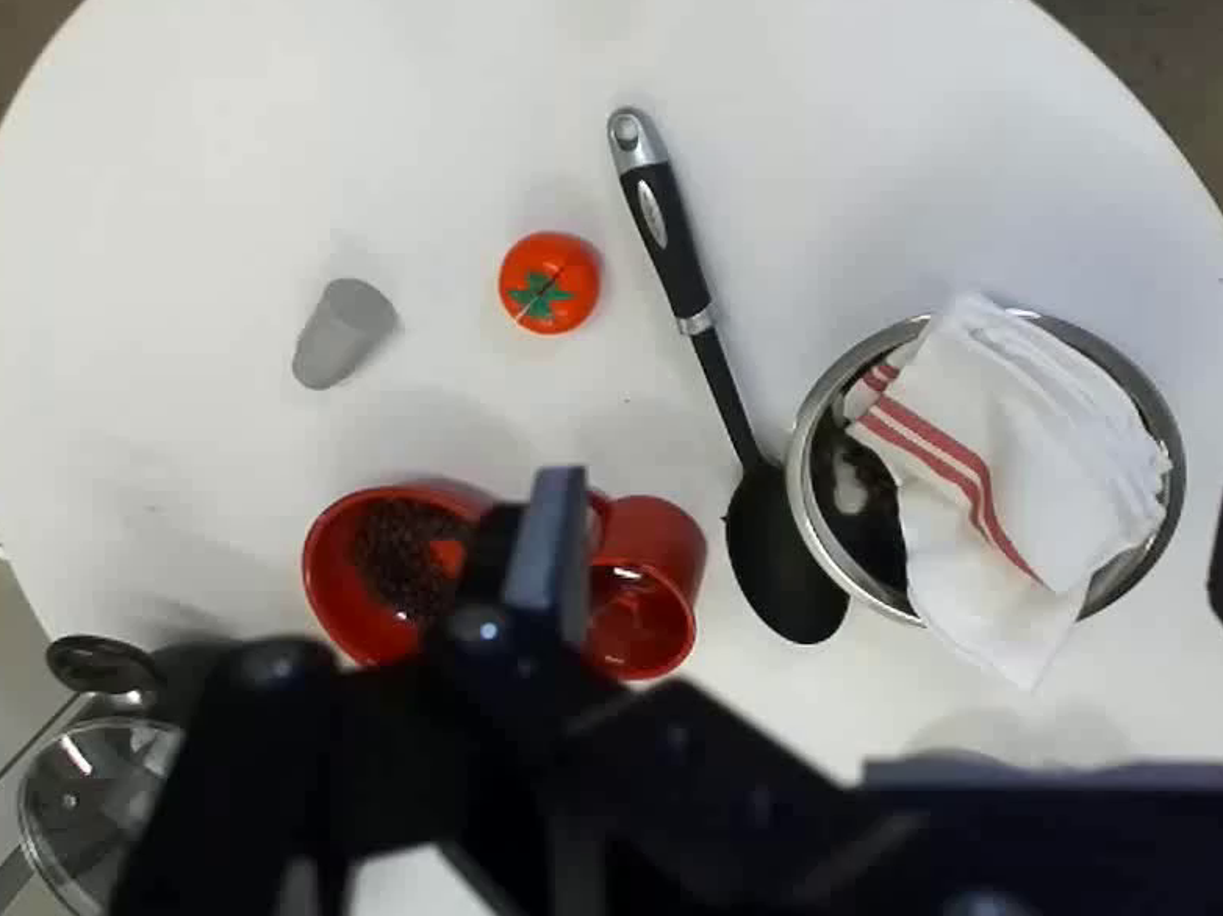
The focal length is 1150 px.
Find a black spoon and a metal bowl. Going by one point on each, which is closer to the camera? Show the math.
Black spoon: pixel (795, 594), depth ≈ 70.9 cm
Metal bowl: pixel (1114, 579), depth ≈ 56.6 cm
Compare the depths: 56.6 < 70.9
Closer: metal bowl
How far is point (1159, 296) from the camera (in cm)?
61.1
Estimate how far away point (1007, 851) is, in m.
0.088
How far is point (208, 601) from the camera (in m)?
0.869
